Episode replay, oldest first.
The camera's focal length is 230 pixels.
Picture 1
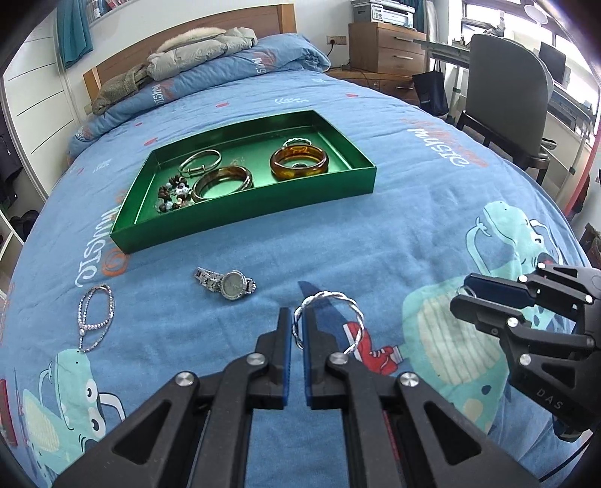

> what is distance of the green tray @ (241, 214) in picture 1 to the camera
I'd estimate 8.8 in.
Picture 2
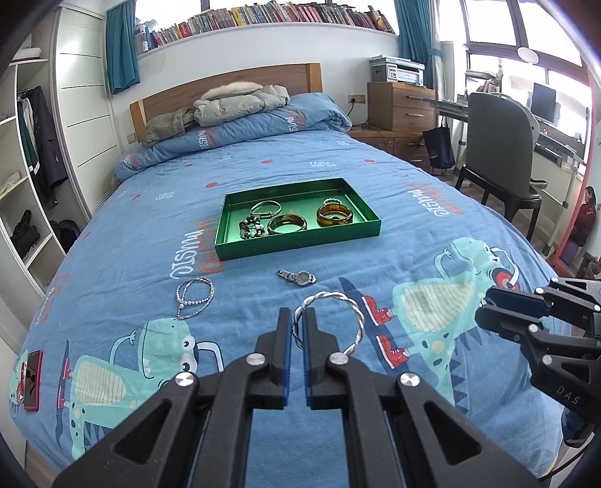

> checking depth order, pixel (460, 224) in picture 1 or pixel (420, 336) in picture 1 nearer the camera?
That would be pixel (420, 336) in picture 1.
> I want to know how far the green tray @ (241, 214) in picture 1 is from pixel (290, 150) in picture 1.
It comes to 5.2 in.
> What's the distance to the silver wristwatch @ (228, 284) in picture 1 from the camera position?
The camera is 7.1 in from the silver wristwatch @ (228, 284) in picture 1.
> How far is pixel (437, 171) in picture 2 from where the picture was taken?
Estimated at 69.9 in.
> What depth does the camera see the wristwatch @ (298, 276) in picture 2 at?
Around 13.6 in.
